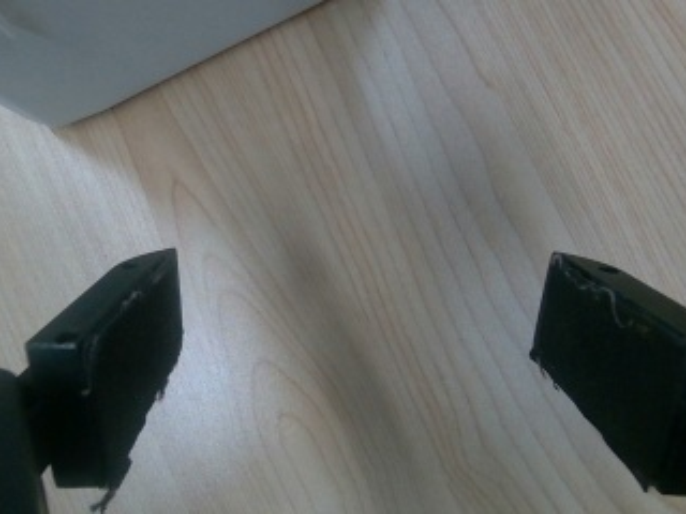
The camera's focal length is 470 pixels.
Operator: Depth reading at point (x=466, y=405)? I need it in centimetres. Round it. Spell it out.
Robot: eighteen centimetres
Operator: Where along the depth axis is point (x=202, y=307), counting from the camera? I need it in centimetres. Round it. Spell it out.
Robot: seventeen centimetres
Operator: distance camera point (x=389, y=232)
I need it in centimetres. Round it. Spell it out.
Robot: eighteen centimetres
